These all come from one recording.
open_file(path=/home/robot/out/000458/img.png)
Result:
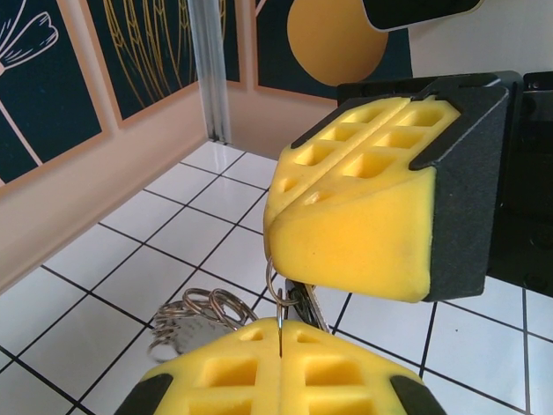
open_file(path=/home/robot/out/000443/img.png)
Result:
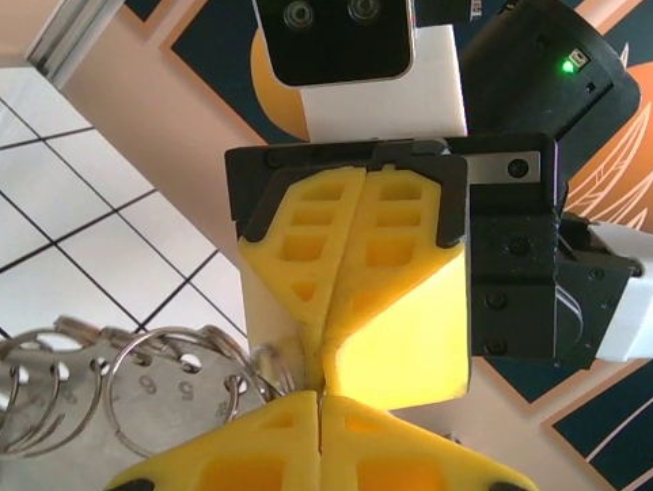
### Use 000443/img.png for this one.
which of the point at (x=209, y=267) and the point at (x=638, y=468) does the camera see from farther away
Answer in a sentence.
From the camera's viewpoint, the farther of the point at (x=209, y=267) and the point at (x=638, y=468) is the point at (x=638, y=468).

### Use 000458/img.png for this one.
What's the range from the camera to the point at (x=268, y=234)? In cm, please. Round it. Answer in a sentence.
From the lens, the point at (x=268, y=234) is about 8 cm away.

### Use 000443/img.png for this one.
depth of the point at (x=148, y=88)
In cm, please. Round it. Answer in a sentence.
Measured from the camera, the point at (x=148, y=88) is 67 cm away.

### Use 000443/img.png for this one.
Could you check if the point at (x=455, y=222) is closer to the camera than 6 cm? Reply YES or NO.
NO

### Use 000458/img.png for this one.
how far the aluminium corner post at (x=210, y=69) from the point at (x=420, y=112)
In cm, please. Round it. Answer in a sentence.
The estimated distance from the point at (x=420, y=112) to the aluminium corner post at (x=210, y=69) is 69 cm.

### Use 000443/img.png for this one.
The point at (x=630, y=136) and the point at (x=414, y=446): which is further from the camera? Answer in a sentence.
Of the point at (x=630, y=136) and the point at (x=414, y=446), the one with the larger depth is the point at (x=630, y=136).

